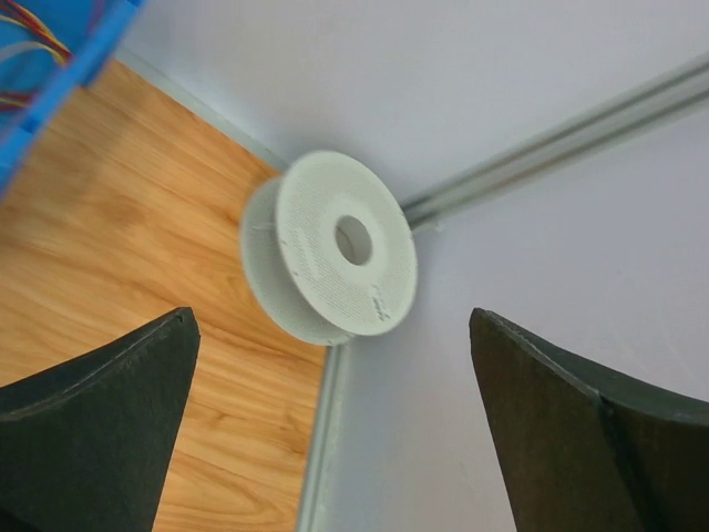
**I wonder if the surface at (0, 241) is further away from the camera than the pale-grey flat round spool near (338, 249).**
No.

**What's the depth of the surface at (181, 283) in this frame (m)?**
0.420 m, roughly.

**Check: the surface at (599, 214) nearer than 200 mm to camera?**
No.

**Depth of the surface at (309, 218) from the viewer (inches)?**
Estimated at 18.1 in.

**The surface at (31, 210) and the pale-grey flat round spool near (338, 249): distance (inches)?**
That's roughly 10.4 in.

